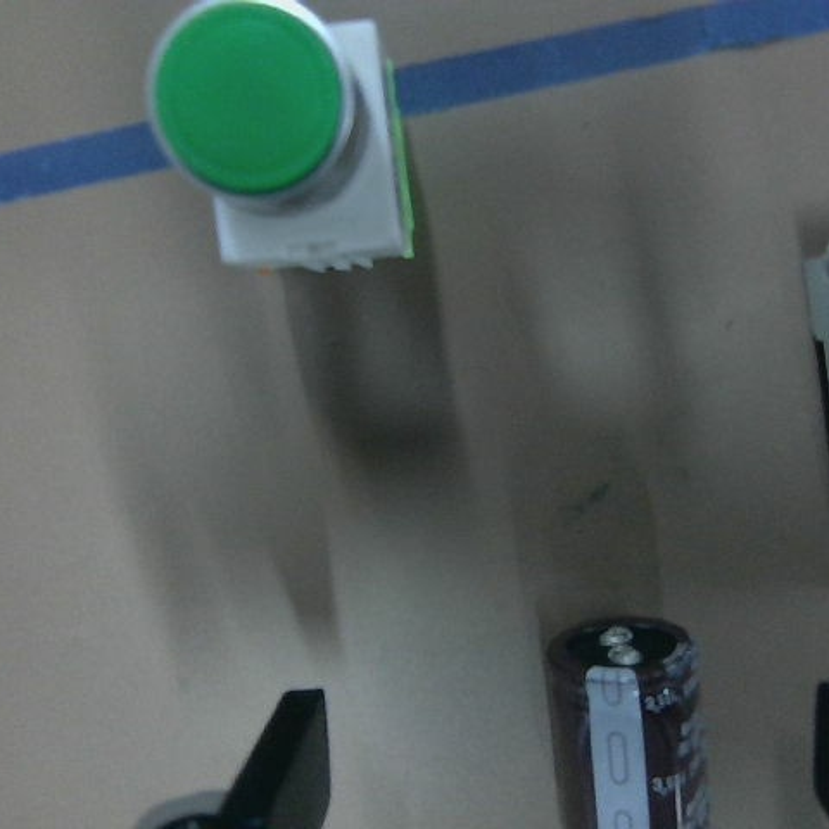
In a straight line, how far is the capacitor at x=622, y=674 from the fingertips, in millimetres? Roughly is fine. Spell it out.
fifteen millimetres

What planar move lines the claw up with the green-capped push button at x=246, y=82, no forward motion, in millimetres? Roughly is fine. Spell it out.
forty-six millimetres left and one hundred seven millimetres up

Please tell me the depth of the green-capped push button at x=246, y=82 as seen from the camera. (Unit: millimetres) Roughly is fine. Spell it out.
one hundred six millimetres

